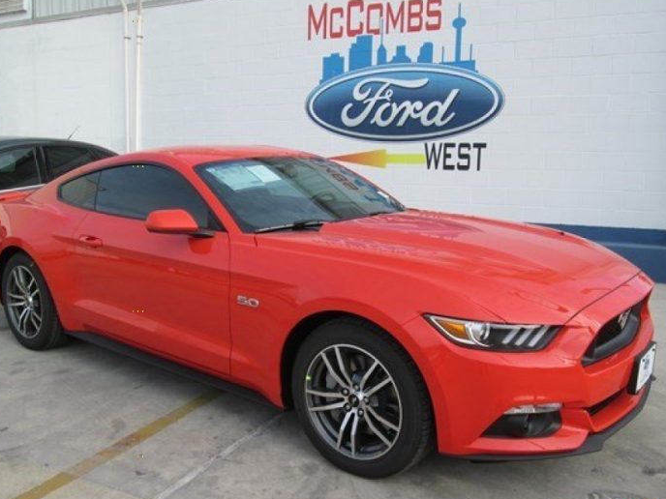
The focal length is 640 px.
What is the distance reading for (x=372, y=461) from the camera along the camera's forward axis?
2.88 metres

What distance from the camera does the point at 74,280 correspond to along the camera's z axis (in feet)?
13.8

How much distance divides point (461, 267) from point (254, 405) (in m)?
1.67

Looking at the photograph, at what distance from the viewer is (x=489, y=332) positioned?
2.55 meters

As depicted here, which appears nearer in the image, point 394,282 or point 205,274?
point 394,282

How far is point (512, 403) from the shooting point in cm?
251

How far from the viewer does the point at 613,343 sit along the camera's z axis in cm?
279

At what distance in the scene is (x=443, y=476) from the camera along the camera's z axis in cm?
300

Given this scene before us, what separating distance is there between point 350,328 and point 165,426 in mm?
1362

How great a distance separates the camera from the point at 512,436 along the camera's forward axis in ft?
8.44

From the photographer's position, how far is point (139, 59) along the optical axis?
994 centimetres

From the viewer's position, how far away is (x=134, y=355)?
3921mm

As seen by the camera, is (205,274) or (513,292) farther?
(205,274)

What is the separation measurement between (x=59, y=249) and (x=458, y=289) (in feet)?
9.44

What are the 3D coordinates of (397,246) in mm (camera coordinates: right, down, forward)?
(306, -16, 3065)

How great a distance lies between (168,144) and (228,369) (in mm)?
7190

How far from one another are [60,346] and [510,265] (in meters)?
3.42

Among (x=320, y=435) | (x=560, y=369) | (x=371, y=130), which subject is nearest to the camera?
(x=560, y=369)

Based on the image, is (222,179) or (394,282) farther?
(222,179)

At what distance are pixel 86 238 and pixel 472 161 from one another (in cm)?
495

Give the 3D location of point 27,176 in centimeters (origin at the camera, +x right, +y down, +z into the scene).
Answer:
(-312, -75, 655)

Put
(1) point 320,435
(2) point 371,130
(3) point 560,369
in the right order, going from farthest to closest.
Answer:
(2) point 371,130, (1) point 320,435, (3) point 560,369

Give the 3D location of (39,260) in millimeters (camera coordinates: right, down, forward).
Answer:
(-2037, 77, 4435)
